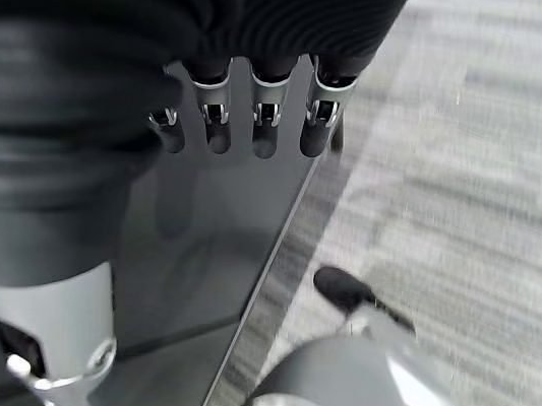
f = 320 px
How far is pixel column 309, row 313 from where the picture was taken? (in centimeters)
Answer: Estimated at 61.7 cm.
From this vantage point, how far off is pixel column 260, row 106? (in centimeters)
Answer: 15.4 cm, roughly.
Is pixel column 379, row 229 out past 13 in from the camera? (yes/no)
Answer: yes
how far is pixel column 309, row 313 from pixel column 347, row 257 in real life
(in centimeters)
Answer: My estimate is 13.0 cm.
